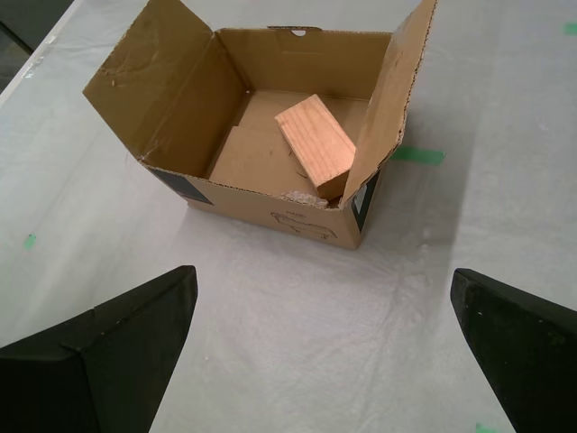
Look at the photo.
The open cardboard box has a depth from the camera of 43.3 centimeters.
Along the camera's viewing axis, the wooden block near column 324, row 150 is 38.9 centimeters out.
